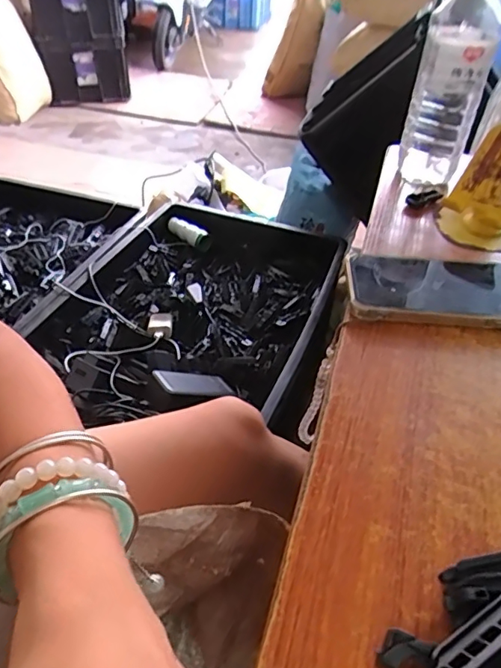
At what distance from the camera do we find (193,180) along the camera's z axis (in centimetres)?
133.4

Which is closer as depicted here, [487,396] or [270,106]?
[487,396]

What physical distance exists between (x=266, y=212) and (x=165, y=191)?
0.944 feet

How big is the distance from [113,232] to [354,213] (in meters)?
0.51

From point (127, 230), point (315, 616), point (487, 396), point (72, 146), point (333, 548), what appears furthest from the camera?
point (72, 146)

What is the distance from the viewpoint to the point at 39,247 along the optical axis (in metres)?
1.06

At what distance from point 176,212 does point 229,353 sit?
43.7 centimetres

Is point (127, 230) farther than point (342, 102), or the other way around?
point (127, 230)

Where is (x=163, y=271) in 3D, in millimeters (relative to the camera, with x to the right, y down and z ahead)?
(-174, -124, 1035)

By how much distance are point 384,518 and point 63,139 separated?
7.881 feet

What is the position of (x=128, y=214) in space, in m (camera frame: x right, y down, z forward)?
(-0.261, -0.257, 1.110)

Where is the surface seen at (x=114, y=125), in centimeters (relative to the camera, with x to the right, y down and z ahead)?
(-63.0, -96.3, 237.7)

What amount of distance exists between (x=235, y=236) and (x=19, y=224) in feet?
1.57

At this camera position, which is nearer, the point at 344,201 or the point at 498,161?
the point at 498,161

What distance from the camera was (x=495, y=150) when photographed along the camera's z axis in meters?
0.49

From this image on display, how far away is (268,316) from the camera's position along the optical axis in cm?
94.4

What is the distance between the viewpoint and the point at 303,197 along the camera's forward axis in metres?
1.17

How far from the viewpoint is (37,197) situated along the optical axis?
3.881ft

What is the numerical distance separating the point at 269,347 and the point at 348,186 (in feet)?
1.24

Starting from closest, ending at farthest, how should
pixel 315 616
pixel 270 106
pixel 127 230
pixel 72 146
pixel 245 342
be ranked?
pixel 315 616, pixel 245 342, pixel 127 230, pixel 72 146, pixel 270 106

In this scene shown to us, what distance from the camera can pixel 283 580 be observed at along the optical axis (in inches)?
9.87

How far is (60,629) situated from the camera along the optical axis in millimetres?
141

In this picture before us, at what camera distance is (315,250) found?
3.473 ft
